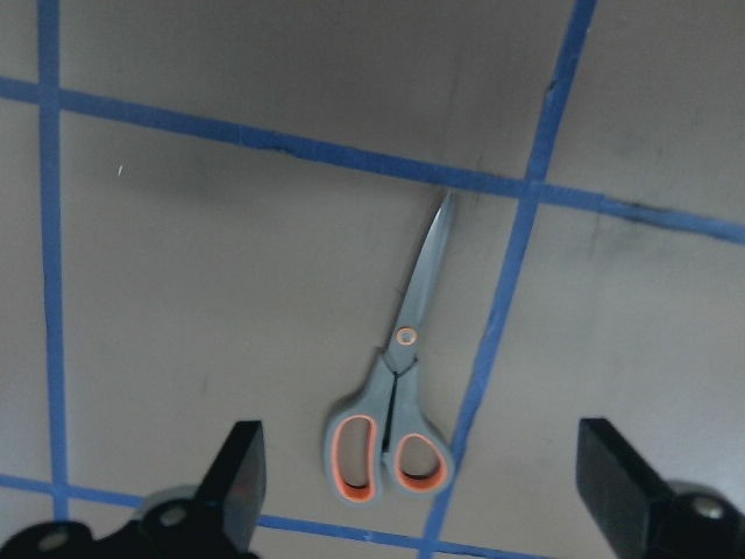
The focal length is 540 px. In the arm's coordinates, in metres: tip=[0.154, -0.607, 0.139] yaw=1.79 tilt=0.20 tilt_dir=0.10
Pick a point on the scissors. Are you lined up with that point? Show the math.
Scissors: pixel (387, 404)
Going straight down, the gripper lands at: (404, 312)
Error right in the picture ≈ -0.009 m
Error up in the picture ≈ -0.054 m
Picture right, in the arm's axes = (cos(yaw), sin(yaw)) = (cos(1.79), sin(1.79)) = (-0.217, 0.976)
Picture up, in the arm's axes = (-sin(yaw), cos(yaw)) = (-0.976, -0.217)
Move = error right × picture right + error up × picture up = -0.009 × (-0.217, 0.976) + (-0.054) × (-0.976, -0.217) = (0.055, 0.003) m
Goal = tip + move = (0.154, -0.607) + (0.055, 0.003) = (0.209, -0.604) m
Distance to move = √(0.055² + 0.003²) = 0.055 m
Lined up (within 0.02 m)? 0.055 ≥ 0.02, so no
